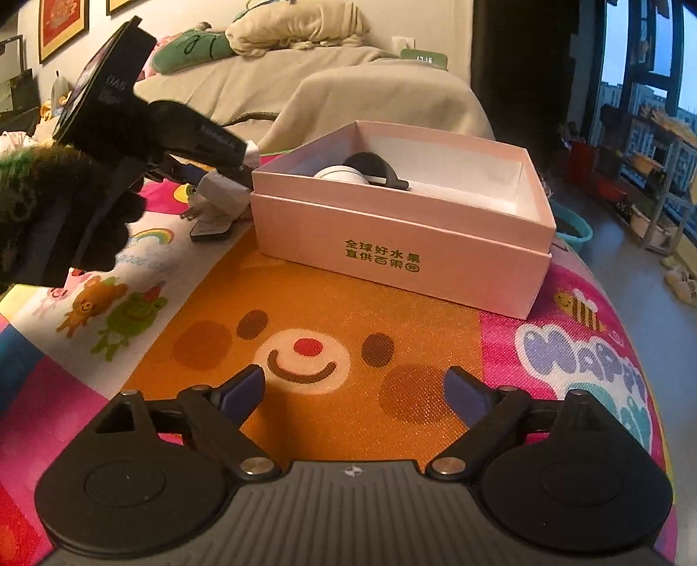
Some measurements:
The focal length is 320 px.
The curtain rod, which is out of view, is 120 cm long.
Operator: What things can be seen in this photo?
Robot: There is an open box with items in it, a colourful cartoon cover, black gripper parts, a beige-covered sofa, a framed picture and a rack by the window.
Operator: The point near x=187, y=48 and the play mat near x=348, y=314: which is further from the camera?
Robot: point near x=187, y=48
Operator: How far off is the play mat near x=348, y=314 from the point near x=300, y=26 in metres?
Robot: 1.072
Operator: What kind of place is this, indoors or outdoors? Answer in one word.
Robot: Indoors
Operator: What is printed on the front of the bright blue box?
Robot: The box is pale pink rather than bright blue, and it has green Chinese characters on the front.
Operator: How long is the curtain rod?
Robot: The curtain rod is 120 cm long.
